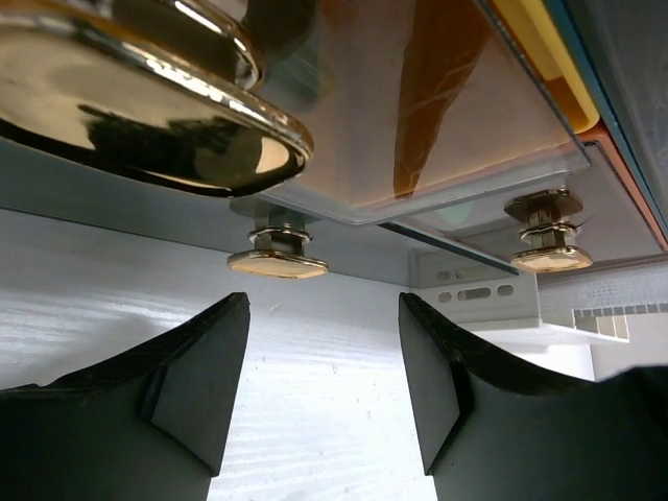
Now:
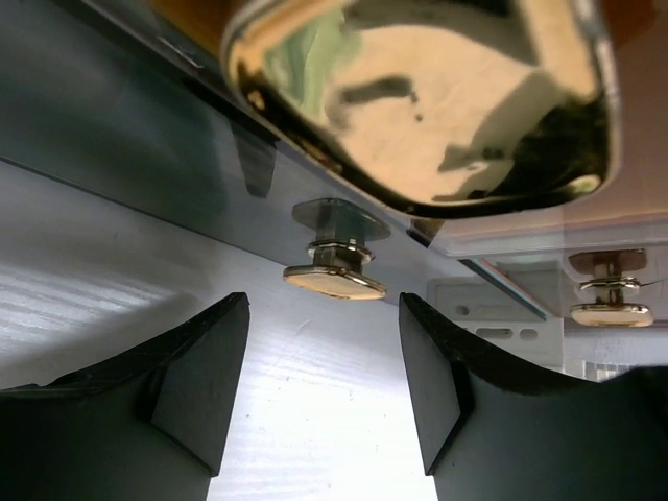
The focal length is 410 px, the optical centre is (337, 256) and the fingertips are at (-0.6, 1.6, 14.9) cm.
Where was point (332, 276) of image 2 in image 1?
[270, 259]
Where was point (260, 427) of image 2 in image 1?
[241, 404]
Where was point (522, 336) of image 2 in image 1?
[499, 293]
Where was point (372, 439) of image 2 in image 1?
[362, 408]
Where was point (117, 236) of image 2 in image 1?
[75, 250]
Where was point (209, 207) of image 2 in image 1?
[149, 211]
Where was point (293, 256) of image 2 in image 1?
[237, 244]
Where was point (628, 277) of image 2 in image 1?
[561, 221]
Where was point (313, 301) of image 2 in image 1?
[278, 284]
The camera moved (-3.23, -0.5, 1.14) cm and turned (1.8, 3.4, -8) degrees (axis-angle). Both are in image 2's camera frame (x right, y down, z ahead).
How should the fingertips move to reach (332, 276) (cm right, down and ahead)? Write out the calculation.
In image 1: (270, 259)
Lens distortion: small
Corrected for the turn = (270, 259) rotated by (-1.8, -3.4, 8) degrees = (244, 261)
Parallax in x = 244 - 332 = -88 px
Pixels from centre = 244 - 337 = -93 px
Depth = (focal length * move right - pixels from centre * move ahead) / parallax = (410 * (-3.23) - (-93) * 1.14) / (-88) = (-1324.3 - (-106.02)) / (-88) = -1218.28 / (-88) = 13.8 cm
Right of the camera = (x - centre x) * depth / focal length = (332 - 337) * 13.8 / 410 = -0.2 cm
Down from the camera = (y - centre y) * depth / focal length = (276 - 256) * 13.8 / 410 = 0.7 cm
From the fingertips = (right, down, depth) - fingertips = (-0.2, 0.7, 13.8) - (-0.6, 1.6, 14.9) = (0.4, -0.9, -1.1) cm
If I closed now, would that point be between the fingertips? maybe
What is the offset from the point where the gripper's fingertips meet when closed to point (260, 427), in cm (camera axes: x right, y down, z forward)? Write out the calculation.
In image 1: (241, 404)
Lens distortion: small
Corrected for the turn = (241, 404) rotated by (-1.8, -3.4, 8) degrees = (192, 404)
Parallax in x = 192 - 260 = -68 px
Pixels from centre = 192 - 337 = -145 px
Depth = (focal length * move right - pixels from centre * move ahead) / parallax = (410 * (-3.23) - (-145) * 1.14) / (-68) = (-1324.3 - (-165.3)) / (-68) = -1159 / (-68) = 17.0 cm
Right of the camera = (x - centre x) * depth / focal length = (260 - 337) * 17.0 / 410 = -3.2 cm
Down from the camera = (y - centre y) * depth / focal length = (427 - 256) * 17.0 / 410 = 7.1 cm
From the fingertips = (right, down, depth) - fingertips = (-3.2, 7.1, 17.0) - (-0.6, 1.6, 14.9) = (-2.6, 5.5, 2.1) cm
If I closed now, would that point be between the fingertips? no
